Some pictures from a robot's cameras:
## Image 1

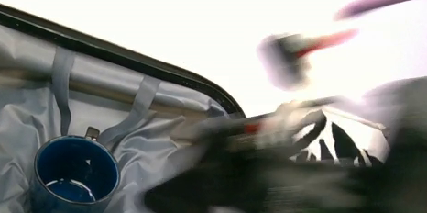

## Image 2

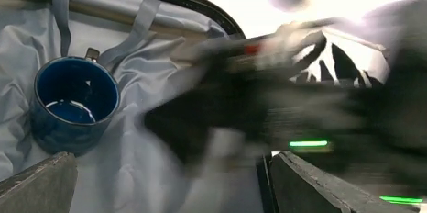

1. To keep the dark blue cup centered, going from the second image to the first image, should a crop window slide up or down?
Down.
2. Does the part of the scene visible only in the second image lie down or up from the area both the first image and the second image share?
Down.
